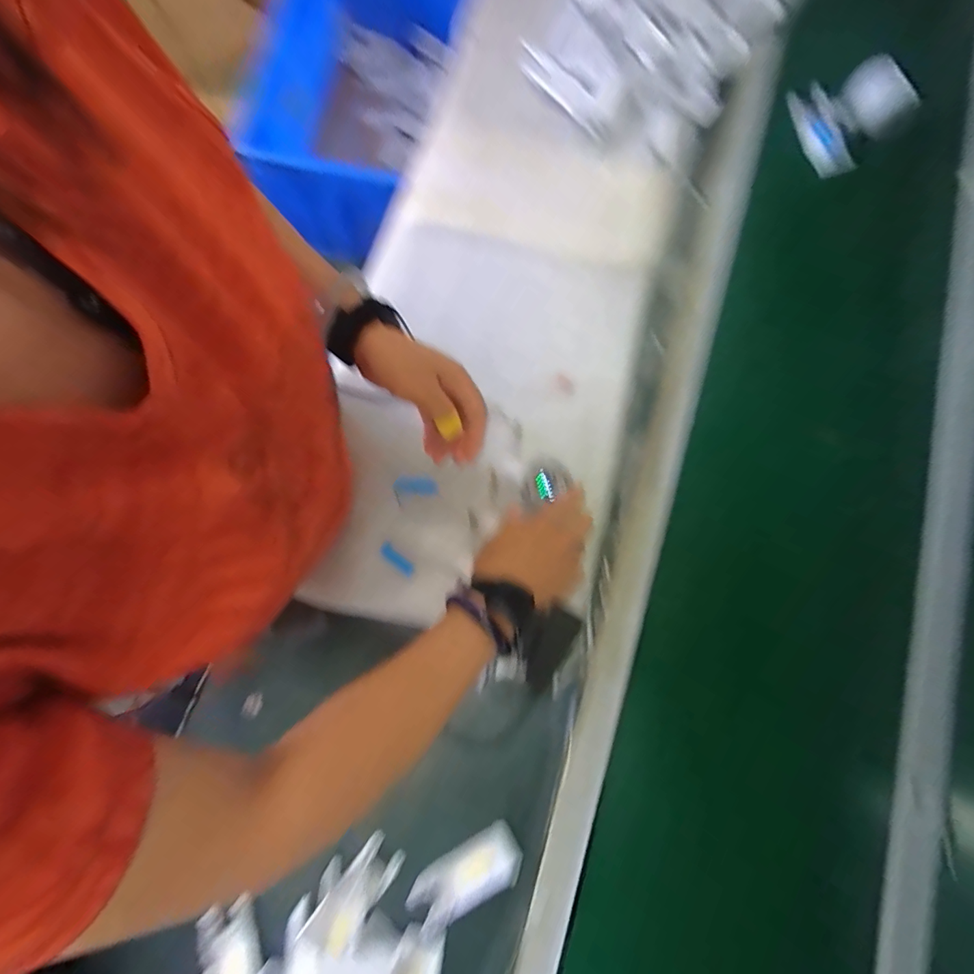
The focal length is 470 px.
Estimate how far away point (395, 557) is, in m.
0.540
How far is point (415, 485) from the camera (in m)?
0.555
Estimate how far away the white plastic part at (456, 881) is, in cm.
48.1
